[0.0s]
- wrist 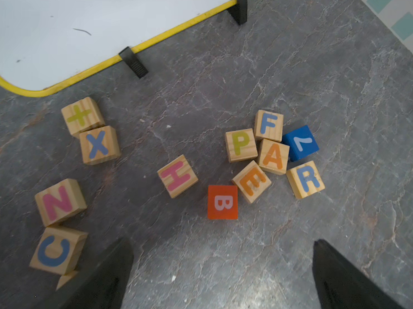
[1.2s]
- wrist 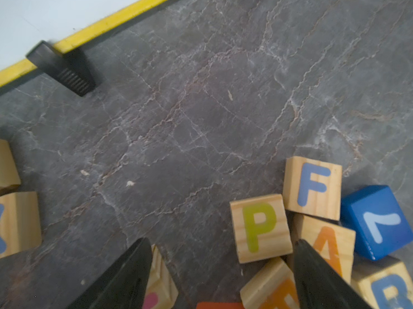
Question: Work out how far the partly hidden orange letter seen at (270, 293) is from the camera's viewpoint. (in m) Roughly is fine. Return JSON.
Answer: {"answer_m": 0.10}

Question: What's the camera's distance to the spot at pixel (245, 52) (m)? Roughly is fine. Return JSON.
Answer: {"answer_m": 0.13}

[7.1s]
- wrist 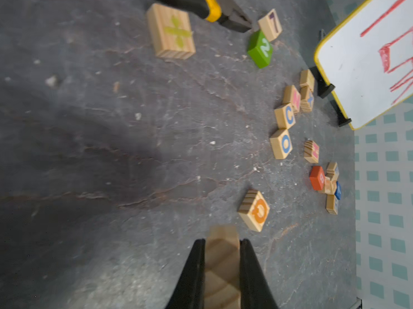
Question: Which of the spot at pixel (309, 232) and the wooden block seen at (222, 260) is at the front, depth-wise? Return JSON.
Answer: {"answer": "wooden block seen at (222, 260)"}

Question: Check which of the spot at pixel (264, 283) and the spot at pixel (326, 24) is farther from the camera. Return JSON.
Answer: {"answer": "spot at pixel (326, 24)"}

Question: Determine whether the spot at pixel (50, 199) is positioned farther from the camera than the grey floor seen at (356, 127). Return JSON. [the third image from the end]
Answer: {"answer": false}

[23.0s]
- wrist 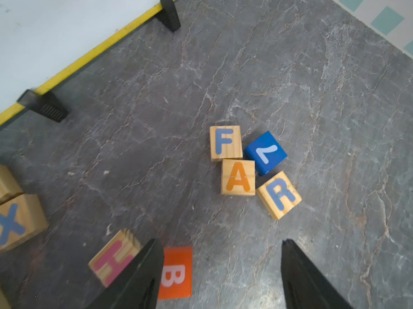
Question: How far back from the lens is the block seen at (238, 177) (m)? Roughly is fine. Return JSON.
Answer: {"answer_m": 0.17}

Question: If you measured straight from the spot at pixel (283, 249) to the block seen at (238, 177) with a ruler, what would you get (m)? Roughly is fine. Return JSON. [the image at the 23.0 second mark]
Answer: {"answer_m": 0.08}

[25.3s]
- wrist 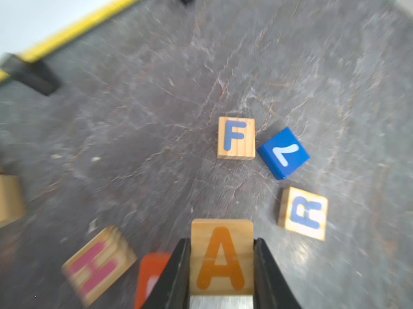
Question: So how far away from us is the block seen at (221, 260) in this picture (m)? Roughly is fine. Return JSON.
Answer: {"answer_m": 0.08}

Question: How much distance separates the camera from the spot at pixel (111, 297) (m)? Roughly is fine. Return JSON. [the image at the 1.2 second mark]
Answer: {"answer_m": 0.07}

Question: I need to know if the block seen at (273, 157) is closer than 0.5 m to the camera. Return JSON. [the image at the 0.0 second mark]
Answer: {"answer": true}

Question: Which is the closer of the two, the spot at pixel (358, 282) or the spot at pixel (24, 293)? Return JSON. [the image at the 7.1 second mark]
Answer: {"answer": "spot at pixel (24, 293)"}

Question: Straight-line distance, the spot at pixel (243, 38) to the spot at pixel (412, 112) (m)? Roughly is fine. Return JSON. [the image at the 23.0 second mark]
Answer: {"answer_m": 0.22}

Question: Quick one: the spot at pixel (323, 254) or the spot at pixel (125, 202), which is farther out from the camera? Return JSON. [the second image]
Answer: {"answer": "spot at pixel (125, 202)"}

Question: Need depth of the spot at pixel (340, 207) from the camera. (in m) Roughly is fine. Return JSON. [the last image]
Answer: {"answer_m": 0.15}

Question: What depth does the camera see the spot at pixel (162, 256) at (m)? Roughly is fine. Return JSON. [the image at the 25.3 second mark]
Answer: {"answer_m": 0.13}

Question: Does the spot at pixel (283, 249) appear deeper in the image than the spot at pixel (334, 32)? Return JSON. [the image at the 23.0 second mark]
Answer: {"answer": false}

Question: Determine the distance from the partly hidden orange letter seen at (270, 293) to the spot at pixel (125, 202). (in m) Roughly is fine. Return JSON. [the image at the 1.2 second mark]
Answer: {"answer_m": 0.10}

